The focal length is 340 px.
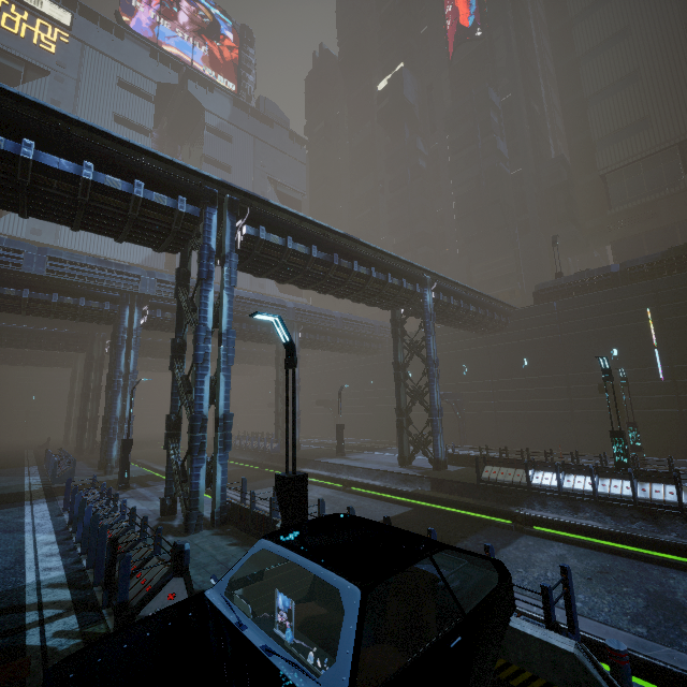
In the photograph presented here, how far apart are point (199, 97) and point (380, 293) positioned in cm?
6063

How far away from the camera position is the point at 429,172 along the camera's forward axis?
57.3 m

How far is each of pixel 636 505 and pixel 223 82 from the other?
79.1m

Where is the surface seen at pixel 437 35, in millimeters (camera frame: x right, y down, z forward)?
(16415, -53747, 60031)

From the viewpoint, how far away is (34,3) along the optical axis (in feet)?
145

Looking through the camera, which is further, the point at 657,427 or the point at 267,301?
the point at 267,301

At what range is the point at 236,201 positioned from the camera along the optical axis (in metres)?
13.6

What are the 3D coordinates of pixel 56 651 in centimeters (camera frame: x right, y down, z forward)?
(-467, 500, 559)

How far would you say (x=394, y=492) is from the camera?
18.0 m

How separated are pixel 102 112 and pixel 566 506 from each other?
6670 cm

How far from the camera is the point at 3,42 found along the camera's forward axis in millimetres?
41594

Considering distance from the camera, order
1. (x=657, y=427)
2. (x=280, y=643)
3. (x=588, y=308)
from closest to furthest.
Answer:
(x=280, y=643) < (x=657, y=427) < (x=588, y=308)

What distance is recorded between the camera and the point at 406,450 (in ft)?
72.8

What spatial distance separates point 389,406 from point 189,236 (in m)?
31.2

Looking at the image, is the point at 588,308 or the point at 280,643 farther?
the point at 588,308

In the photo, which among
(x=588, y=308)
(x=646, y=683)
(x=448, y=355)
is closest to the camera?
(x=646, y=683)

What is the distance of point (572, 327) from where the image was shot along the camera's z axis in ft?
88.4

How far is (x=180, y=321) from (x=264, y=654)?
521 inches

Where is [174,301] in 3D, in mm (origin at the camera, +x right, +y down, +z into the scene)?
(-12689, -3182, 25781)

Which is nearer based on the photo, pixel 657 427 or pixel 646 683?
pixel 646 683

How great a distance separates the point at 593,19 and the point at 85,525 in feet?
219

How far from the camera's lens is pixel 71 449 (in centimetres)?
3953

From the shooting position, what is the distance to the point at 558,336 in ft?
90.6
